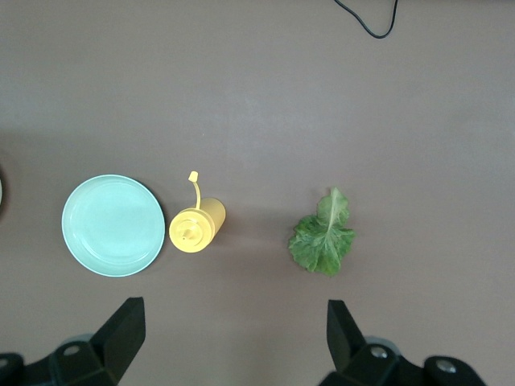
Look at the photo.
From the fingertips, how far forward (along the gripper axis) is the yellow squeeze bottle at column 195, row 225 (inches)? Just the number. 10.9
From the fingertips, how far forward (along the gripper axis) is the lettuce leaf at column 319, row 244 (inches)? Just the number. 16.6
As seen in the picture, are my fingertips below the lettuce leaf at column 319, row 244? yes
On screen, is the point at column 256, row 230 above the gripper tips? yes
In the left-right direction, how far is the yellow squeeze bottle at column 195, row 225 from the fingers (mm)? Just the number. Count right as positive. -76
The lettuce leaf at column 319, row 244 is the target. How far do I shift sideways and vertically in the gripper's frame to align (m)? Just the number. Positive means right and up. (0.128, -0.086)
